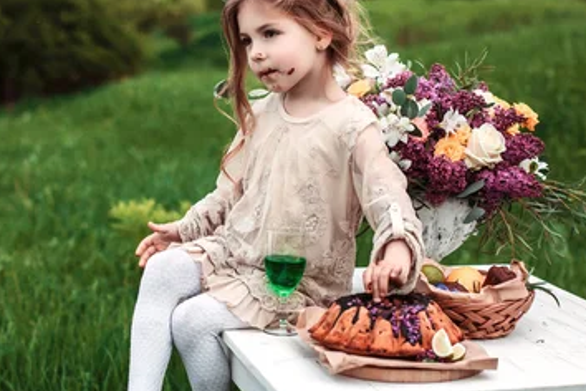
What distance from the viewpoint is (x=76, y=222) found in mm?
6330

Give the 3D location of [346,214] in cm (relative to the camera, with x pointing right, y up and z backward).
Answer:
(13, -5, -235)

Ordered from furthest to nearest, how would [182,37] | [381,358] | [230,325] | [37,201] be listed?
1. [182,37]
2. [37,201]
3. [230,325]
4. [381,358]

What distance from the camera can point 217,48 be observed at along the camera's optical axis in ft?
106

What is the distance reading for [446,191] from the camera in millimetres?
2361

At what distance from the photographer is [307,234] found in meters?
2.31

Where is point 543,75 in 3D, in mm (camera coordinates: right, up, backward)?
(2594, 1244, -10307)

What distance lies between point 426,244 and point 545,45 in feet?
37.8

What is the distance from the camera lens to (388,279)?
1.97m

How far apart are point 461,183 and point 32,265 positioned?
3.37 metres

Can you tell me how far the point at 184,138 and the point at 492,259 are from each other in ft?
20.4

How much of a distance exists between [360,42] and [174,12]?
23830mm

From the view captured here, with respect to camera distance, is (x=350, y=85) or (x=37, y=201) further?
(x=37, y=201)

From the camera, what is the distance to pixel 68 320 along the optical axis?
3.87 meters

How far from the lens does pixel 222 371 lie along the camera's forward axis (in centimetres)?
223

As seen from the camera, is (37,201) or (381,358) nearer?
(381,358)

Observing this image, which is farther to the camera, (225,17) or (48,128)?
(48,128)

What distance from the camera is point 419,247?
2040 mm

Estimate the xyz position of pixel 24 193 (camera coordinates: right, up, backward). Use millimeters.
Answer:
(-2168, 21, -7684)

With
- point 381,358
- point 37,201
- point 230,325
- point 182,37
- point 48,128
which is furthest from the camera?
point 182,37

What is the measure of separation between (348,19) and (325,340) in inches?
32.9

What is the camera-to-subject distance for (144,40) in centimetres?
2146

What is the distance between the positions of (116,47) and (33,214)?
14337mm
